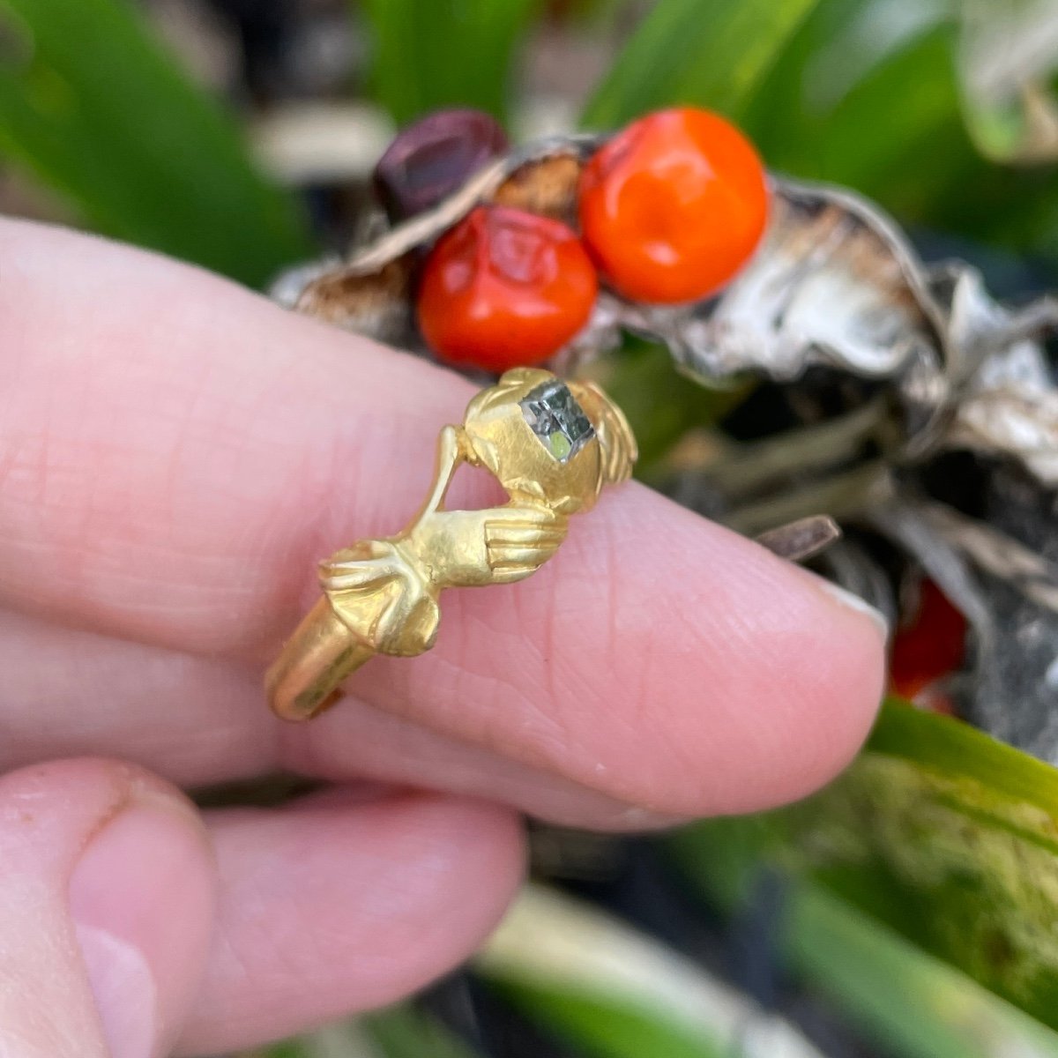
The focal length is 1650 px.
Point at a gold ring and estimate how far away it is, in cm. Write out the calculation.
Location: (459, 545)
Opposite edges: (271, 707), (605, 396)
Size in pixels = √((605 − 271)² + (707 − 396)²) = 456 px
True size ≈ 1.9 cm
Depth = focal length × true size ÷ size in pixels = 1650 × 1.9 ÷ 456 = 6.9 cm
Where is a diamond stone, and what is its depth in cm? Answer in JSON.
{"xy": [557, 420], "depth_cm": 7.0}
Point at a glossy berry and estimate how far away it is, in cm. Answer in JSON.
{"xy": [674, 206], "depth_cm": 7.4}
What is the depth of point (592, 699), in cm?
7.7
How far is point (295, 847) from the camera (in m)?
0.09
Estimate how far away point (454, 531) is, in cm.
7.0
